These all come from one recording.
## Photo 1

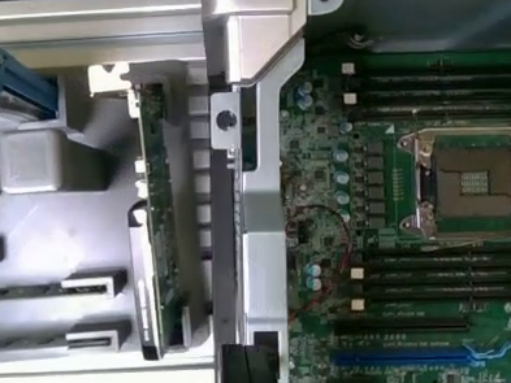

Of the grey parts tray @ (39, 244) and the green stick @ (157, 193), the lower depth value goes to the green stick.
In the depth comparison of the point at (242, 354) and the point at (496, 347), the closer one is the point at (242, 354).
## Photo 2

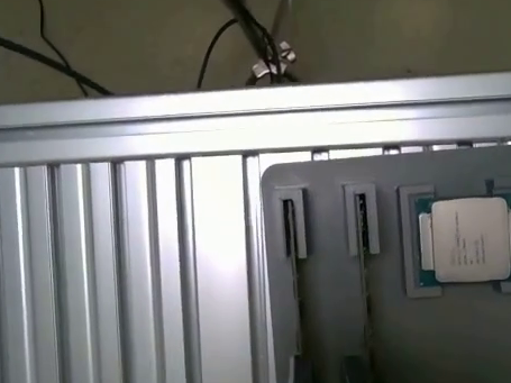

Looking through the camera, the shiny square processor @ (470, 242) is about 8.4 inches away.
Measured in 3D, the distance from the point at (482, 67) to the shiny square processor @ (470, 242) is 39.2 inches.
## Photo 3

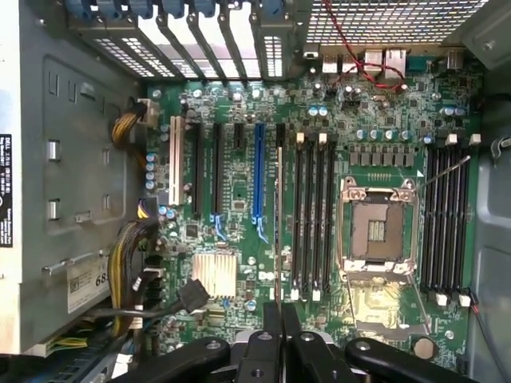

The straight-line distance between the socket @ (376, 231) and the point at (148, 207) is 8.7 inches.
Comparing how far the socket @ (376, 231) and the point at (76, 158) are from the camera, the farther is the socket @ (376, 231).
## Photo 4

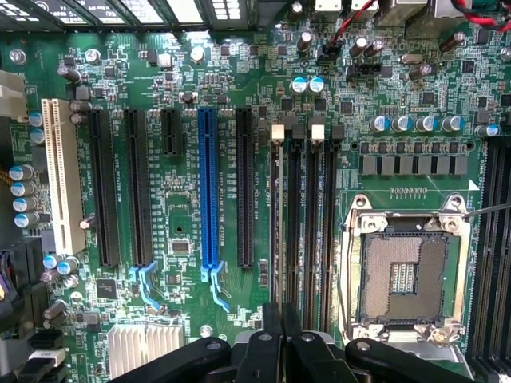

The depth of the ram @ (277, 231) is 7.3 inches.
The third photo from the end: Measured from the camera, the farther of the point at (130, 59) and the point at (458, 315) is the point at (130, 59).
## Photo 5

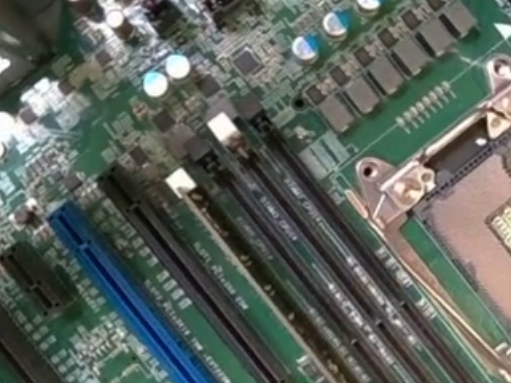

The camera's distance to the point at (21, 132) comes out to 8.5 inches.
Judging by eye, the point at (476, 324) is 8.1 inches from the camera.
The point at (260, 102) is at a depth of 7.6 inches.
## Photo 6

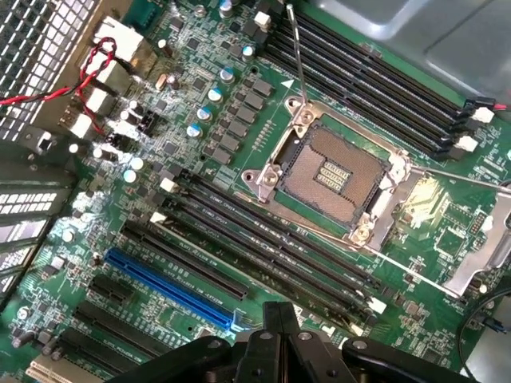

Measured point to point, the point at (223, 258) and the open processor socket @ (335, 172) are 3.6 inches apart.
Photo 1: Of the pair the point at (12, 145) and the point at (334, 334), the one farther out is the point at (334, 334).
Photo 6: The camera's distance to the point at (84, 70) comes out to 6.9 inches.
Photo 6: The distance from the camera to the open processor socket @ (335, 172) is 8.2 inches.
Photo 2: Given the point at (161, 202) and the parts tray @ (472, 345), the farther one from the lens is the point at (161, 202).
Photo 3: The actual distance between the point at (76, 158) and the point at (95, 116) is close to 1.6 inches.
